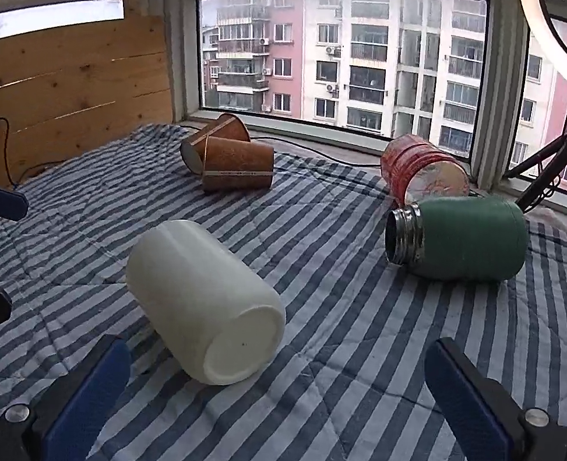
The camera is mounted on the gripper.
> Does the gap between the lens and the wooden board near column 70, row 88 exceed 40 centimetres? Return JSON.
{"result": true}
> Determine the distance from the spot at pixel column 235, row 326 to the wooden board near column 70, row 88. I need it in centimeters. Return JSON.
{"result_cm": 64.7}
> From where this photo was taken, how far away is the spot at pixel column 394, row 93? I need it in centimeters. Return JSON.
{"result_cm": 60.8}
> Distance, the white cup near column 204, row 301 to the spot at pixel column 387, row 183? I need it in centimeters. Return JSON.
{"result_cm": 31.4}
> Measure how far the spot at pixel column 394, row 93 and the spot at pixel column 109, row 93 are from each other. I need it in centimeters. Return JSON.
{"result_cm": 57.2}
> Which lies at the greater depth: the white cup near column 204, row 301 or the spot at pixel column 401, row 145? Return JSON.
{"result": "spot at pixel column 401, row 145"}
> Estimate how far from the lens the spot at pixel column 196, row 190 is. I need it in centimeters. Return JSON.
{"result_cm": 46.3}
